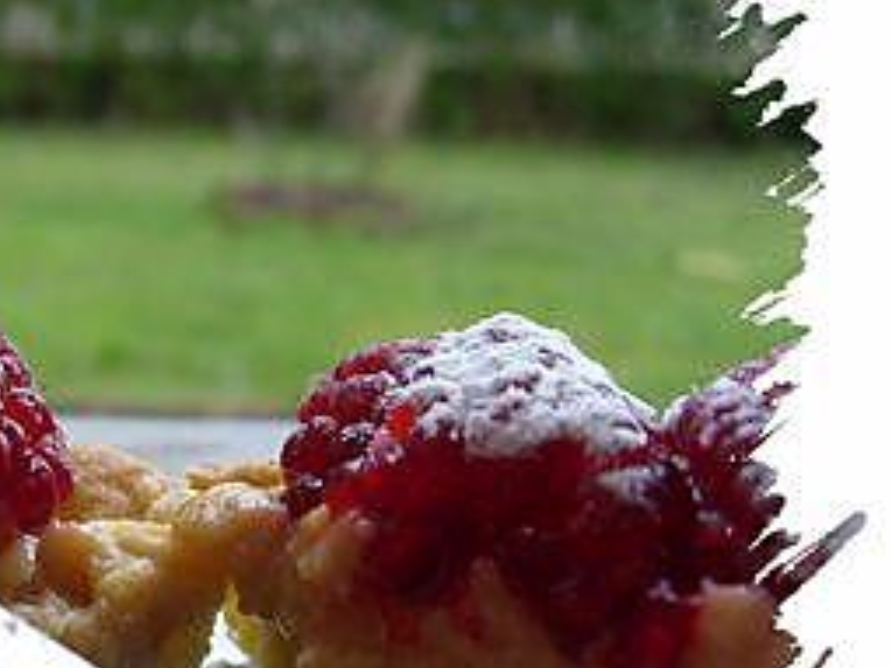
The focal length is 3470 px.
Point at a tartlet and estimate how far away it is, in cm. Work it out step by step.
Location: (519, 568)
Opposite edges: (197, 477), (785, 666)
Span in pixels = √((785 − 197)² + (666 − 477)²) = 618 px
Real span ≈ 4.2 cm
Distance = focal length × real span / span in pixels = 3470 × 4.2 / 618 = 23.6 cm
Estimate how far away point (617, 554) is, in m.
0.233
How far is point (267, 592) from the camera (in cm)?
25.4
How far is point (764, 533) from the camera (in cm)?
23.0
